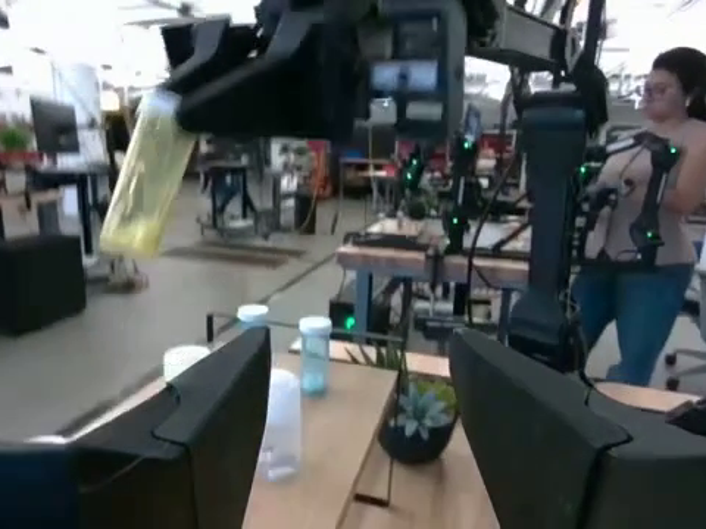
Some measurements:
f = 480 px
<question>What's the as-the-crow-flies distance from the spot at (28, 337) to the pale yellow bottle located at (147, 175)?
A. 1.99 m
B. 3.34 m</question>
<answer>B</answer>
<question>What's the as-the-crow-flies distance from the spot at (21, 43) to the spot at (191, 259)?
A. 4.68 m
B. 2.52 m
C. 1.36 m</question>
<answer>B</answer>
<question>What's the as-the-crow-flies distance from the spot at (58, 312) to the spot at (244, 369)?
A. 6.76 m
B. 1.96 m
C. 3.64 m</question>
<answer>C</answer>
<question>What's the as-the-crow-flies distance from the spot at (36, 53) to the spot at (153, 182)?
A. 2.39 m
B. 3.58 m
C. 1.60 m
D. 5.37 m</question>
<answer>D</answer>
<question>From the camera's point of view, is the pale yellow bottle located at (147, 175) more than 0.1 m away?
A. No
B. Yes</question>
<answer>B</answer>
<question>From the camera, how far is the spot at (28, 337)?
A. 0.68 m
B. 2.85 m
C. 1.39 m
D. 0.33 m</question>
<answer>B</answer>
